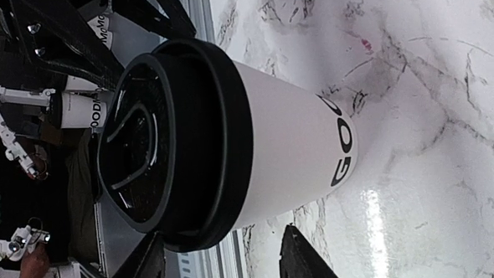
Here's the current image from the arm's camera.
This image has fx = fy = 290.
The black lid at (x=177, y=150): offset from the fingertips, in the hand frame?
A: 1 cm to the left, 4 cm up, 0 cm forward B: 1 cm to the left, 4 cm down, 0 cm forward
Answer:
A
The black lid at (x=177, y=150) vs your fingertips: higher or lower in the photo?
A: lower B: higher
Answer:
B
